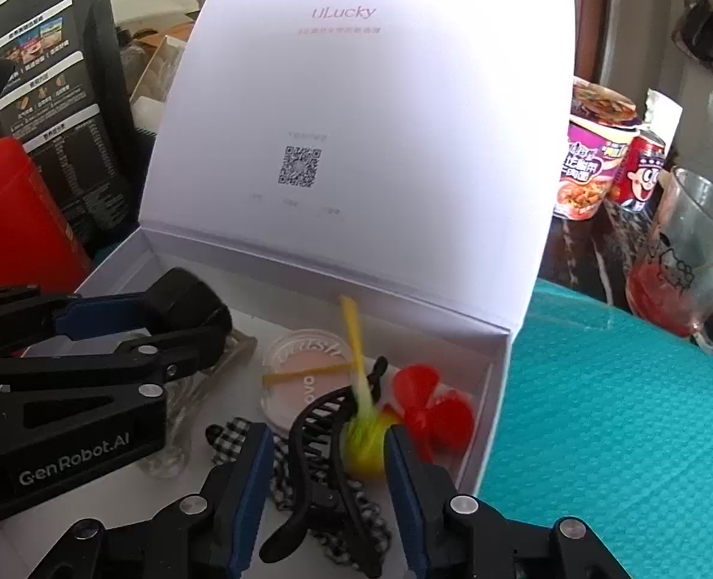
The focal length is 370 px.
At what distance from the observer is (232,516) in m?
0.066

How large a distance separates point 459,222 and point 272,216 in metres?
0.084

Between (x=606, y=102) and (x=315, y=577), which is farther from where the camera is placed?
(x=606, y=102)

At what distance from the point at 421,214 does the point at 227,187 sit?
9.7 centimetres

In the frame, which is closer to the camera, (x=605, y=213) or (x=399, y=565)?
(x=399, y=565)

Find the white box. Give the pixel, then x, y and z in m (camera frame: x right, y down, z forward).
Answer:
(495, 383), at (0.053, 0.034, 0.131)

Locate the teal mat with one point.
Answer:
(639, 467)

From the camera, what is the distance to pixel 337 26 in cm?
15.1

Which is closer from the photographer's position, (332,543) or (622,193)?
(332,543)

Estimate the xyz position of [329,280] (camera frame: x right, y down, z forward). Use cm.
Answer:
(-1.2, -0.4, 16.6)

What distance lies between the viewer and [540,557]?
59 mm

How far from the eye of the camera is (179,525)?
59 millimetres

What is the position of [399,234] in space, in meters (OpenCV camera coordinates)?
(0.017, -0.023, 0.150)

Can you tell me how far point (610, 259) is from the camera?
26.7cm

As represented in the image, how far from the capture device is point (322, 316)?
184mm

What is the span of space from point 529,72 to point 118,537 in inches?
8.09

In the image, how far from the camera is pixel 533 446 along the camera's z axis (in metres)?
0.156

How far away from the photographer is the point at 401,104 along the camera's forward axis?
145 millimetres

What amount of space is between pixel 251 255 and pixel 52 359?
10.9 cm
